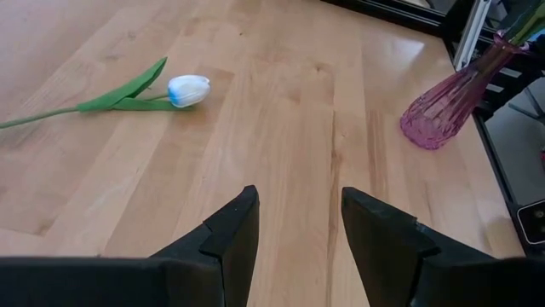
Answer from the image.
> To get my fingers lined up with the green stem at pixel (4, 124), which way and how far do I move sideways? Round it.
Left: 27 cm.
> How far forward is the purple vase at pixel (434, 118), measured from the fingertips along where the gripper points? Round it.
About 24 cm.
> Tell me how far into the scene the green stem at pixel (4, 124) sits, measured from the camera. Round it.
About 26 cm.
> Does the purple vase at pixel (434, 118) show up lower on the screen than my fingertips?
No.
